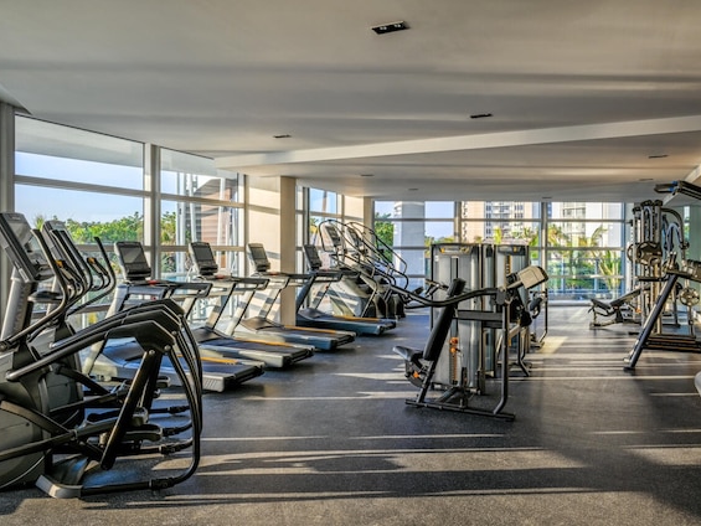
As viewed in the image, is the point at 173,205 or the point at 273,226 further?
the point at 273,226

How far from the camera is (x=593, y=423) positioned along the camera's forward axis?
4236 mm

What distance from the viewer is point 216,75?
4.32 m

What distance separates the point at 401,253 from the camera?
45.6ft

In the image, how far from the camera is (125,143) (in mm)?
7147

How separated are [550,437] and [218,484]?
2.25 m

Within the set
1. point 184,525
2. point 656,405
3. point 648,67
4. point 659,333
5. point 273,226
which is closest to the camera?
point 184,525

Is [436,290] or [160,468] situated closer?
[160,468]

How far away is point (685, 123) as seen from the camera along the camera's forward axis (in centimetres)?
544

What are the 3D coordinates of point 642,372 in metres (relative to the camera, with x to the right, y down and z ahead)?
(3.14, 1.18, 6.04)

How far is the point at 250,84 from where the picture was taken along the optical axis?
4580 mm

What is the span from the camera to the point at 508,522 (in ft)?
8.83

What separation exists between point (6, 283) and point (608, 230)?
42.6 ft

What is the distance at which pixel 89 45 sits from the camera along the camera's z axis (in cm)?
372

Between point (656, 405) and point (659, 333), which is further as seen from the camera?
point (659, 333)

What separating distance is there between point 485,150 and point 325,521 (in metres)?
5.00

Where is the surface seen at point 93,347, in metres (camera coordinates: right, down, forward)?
(-2.37, 0.78, 5.30)

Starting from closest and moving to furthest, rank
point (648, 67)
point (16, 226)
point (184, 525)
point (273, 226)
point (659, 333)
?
point (184, 525)
point (16, 226)
point (648, 67)
point (659, 333)
point (273, 226)

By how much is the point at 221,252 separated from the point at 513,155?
466 cm

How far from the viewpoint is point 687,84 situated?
14.2 feet

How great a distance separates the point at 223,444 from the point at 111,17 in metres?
2.70

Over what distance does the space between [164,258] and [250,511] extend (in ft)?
17.7

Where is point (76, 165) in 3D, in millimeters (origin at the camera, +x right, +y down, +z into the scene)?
(-3075, -1093, 6447)
